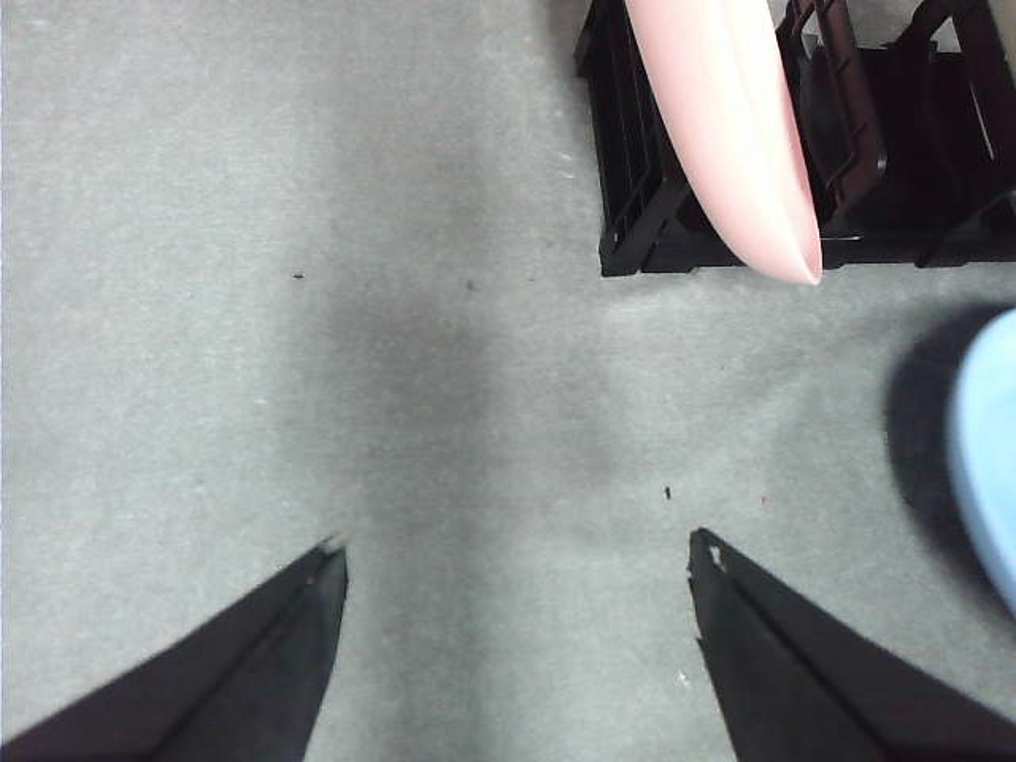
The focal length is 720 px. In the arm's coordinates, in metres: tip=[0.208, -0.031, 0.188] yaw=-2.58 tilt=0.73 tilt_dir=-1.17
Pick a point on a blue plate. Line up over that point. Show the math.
Blue plate: pixel (992, 461)
Where the gripper would land: (463, 614)
Error right in the image ≈ 0.239 m
Error up in the image ≈ 0.066 m
Image right, in the arm's axes = (cos(yaw), sin(yaw)) = (cos(-2.58), sin(-2.58)) = (-0.846, -0.533)
Image up, in the arm's axes = (-sin(yaw), cos(yaw)) = (0.533, -0.846)
Move = error right × image right + error up × image up = 0.239 × (-0.846, -0.533) + 0.066 × (0.533, -0.846) = (-0.167, -0.183) m
Target = tip + move = (0.208, -0.031) + (-0.167, -0.183) = (0.041, -0.214) m
Distance to move = √((-0.167)² + (-0.183)²) = 0.248 m
Lined up already (within 0.02 m)? 0.248 ≥ 0.02, so no
